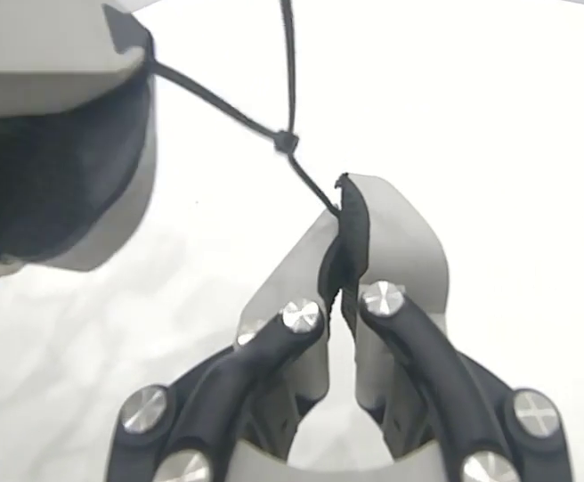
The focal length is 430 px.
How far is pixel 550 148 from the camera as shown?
24.1cm

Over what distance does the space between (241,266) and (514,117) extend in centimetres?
21.5

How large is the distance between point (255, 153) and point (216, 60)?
155mm

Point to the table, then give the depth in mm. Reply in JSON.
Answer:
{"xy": [576, 161], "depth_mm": 230}

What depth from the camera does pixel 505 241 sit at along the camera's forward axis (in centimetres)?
21.3

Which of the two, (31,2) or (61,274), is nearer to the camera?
(31,2)

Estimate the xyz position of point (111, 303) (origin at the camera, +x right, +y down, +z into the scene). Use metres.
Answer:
(-0.099, 0.034, 0.249)

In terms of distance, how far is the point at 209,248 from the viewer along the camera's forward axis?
25.8 cm

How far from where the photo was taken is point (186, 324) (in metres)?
0.229

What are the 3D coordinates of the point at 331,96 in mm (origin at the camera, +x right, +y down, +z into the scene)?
(37, -120, 322)

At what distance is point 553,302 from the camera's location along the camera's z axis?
188 mm

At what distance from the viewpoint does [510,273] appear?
202 mm

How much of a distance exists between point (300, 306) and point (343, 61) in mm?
317

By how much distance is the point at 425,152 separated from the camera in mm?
264

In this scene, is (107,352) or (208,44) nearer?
(107,352)

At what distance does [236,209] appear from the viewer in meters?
0.272

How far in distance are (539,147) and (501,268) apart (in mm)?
100

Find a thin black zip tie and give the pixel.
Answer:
(282, 142)

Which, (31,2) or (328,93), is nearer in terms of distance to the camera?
(31,2)
